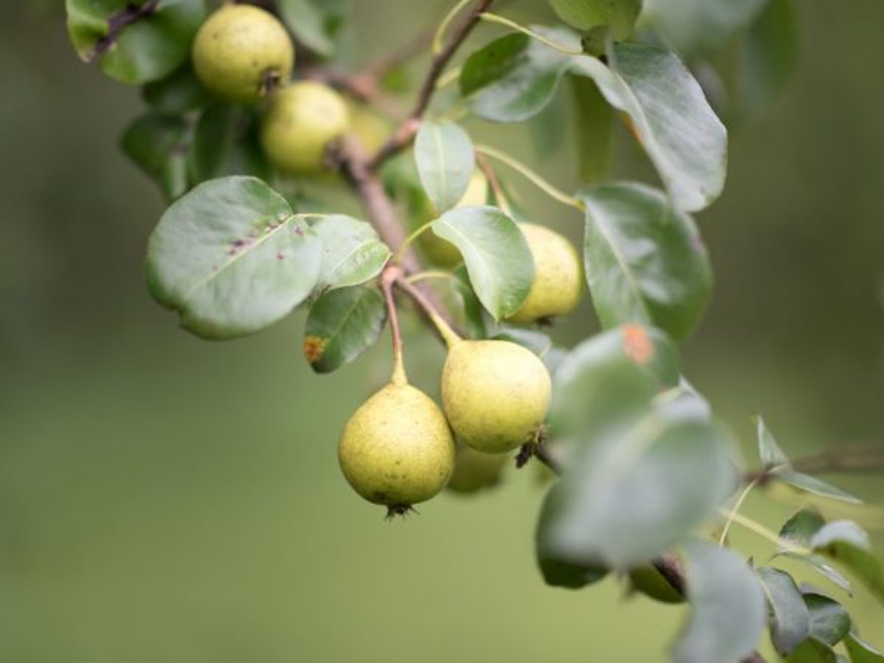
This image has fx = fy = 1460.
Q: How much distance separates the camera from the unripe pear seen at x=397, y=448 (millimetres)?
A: Approx. 388 millimetres
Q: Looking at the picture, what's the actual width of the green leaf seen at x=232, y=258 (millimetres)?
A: Approx. 41 millimetres
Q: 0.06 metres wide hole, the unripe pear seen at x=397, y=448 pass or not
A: Yes
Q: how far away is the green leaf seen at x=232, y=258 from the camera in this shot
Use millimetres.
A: Approx. 380 millimetres
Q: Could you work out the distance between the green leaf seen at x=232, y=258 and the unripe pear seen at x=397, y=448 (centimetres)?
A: Approx. 6.6 centimetres
